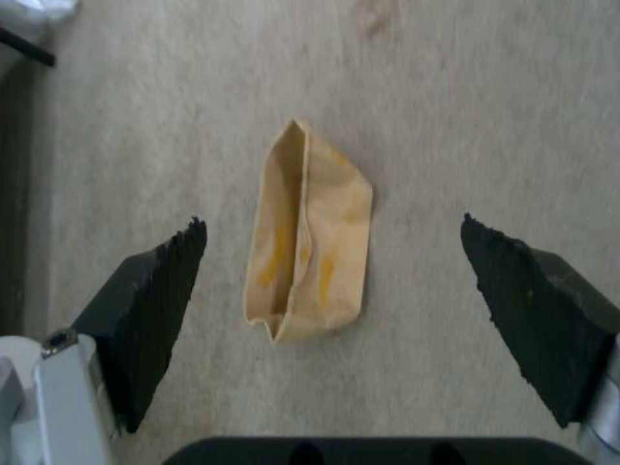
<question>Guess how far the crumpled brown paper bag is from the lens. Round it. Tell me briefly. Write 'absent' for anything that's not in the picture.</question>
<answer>35cm.</answer>
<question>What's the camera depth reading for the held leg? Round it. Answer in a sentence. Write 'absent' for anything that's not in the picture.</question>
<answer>absent</answer>
